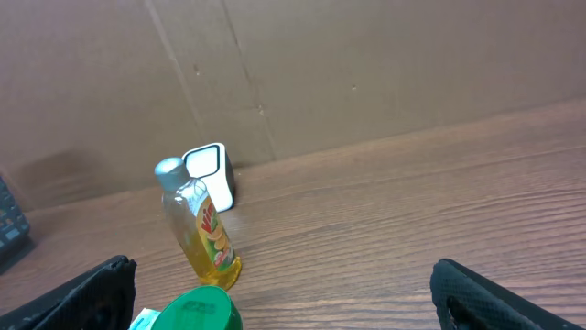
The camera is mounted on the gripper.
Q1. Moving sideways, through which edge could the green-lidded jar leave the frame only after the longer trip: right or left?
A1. right

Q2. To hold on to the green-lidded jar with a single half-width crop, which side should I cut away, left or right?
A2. right

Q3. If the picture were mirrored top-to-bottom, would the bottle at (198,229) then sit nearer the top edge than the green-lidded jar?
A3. no

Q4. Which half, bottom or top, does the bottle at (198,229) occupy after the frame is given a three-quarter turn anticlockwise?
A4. top

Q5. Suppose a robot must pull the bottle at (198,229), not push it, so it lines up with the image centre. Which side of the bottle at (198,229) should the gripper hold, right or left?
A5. right

